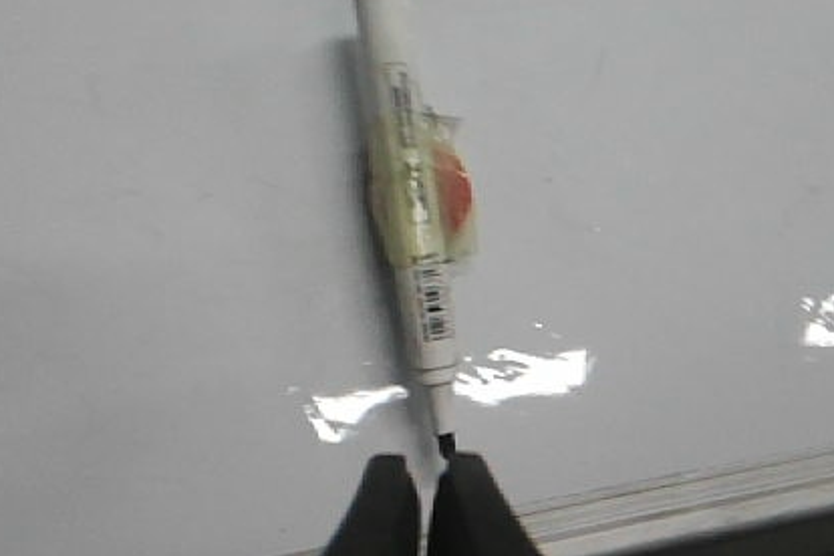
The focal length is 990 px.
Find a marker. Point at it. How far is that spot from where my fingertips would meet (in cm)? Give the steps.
Where the fingertips would meet: pixel (420, 526), depth ~ 11.6 cm
Marker: pixel (420, 194), depth ~ 27.3 cm
Ahead = object depth - fingertip depth = 27.3 - 11.6 = 15.7 cm
Right of the fingertips ~ -0.1 cm
Down from the fingertips ~ -4.7 cm
Distance = sqrt(ahead**2 + right**2 + down**2) = sqrt(15.7**2 + (-0.1)**2 + (-4.7)**2) = 16.4 cm
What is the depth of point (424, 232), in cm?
27.2
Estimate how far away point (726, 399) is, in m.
0.311
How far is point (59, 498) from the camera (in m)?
0.266
